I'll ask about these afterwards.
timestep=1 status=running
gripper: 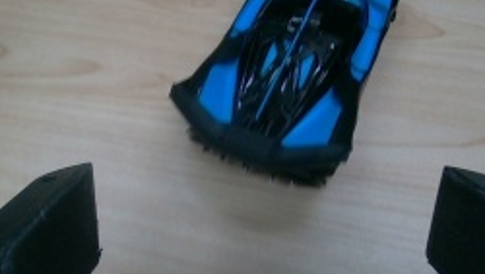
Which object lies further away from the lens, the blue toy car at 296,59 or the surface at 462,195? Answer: the blue toy car at 296,59
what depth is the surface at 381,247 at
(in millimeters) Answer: 159 mm
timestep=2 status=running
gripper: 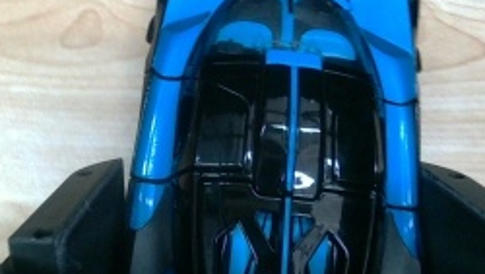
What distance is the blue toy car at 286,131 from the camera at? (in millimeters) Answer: 83 mm
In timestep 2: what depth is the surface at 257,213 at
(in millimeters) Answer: 78 mm
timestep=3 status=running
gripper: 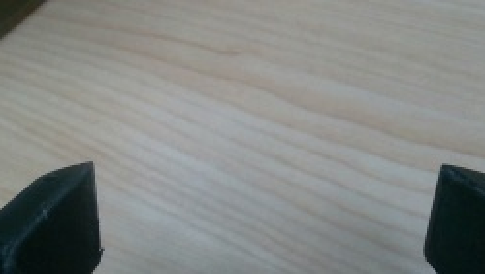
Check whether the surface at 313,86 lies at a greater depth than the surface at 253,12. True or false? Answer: false
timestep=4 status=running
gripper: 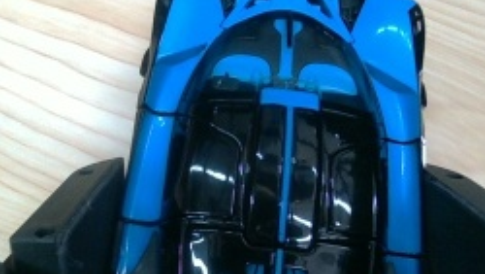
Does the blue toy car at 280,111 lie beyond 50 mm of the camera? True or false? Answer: true
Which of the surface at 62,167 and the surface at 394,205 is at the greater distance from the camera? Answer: the surface at 62,167
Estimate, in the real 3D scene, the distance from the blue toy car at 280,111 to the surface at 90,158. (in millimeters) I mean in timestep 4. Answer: 69 mm
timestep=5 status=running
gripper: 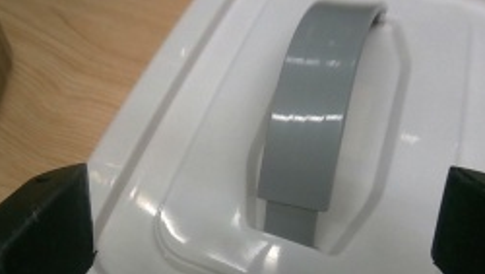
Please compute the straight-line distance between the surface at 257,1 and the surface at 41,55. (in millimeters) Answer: 118 mm
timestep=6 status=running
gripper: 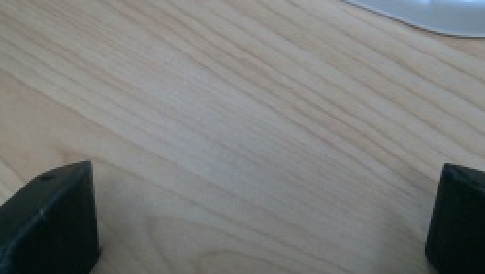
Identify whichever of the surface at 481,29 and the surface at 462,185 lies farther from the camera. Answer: the surface at 481,29
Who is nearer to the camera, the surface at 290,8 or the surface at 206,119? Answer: the surface at 206,119
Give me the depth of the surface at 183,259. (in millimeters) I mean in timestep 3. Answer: 135 mm
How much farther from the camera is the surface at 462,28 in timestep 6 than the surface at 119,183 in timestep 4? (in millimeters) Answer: 56 mm
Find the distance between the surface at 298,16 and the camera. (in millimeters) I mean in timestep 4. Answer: 92 mm
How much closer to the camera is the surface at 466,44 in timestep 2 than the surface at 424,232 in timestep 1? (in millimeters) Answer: 26 mm
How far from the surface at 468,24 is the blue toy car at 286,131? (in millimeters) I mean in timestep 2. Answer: 92 mm
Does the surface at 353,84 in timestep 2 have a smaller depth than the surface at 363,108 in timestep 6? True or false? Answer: true
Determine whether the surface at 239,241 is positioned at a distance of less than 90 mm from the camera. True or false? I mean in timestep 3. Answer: false
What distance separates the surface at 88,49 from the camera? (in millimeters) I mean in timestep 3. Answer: 202 mm
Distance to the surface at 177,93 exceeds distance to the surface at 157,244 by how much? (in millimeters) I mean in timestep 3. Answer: 43 mm
